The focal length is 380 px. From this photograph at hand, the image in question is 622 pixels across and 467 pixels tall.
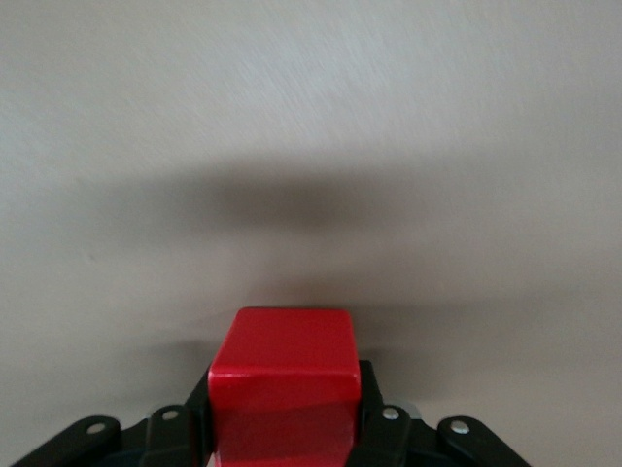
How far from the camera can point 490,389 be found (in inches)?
6.82

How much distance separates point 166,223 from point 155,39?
6.9cm

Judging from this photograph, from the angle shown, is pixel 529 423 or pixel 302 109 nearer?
pixel 302 109

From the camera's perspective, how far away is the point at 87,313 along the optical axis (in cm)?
16.2

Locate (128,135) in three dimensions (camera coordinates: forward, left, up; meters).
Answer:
(0.145, 0.072, 0.039)

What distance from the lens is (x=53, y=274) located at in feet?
0.52

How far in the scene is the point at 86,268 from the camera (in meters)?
0.16

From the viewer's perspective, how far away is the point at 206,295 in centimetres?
16.1

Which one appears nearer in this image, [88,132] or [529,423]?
[88,132]

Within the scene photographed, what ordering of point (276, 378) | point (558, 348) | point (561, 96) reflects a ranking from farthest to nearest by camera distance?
1. point (558, 348)
2. point (561, 96)
3. point (276, 378)

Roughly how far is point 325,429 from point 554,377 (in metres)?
0.12

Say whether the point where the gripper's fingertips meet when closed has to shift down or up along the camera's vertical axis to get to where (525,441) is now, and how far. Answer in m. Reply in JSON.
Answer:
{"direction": "down", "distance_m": 0.036}

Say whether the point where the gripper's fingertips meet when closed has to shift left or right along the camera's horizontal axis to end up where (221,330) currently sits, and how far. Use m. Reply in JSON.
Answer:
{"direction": "left", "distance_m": 0.030}

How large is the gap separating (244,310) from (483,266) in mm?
103

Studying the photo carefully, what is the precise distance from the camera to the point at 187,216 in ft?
0.50

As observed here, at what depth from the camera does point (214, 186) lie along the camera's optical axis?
0.491 feet

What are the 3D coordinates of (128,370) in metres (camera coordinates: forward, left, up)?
(0.169, 0.084, -0.060)

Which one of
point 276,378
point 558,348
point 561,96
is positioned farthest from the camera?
point 558,348

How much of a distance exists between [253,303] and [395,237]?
66 mm

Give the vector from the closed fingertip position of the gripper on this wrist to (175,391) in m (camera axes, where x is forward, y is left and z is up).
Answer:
(0.007, 0.053, -0.008)

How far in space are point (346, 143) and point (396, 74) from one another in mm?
31

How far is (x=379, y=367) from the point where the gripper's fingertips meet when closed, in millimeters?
40

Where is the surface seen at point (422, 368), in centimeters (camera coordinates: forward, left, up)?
(17.0, -4.9, -5.9)

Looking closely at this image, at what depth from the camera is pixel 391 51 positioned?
13.8 centimetres

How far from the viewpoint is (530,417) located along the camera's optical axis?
0.581ft

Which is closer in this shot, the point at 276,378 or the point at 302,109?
the point at 276,378
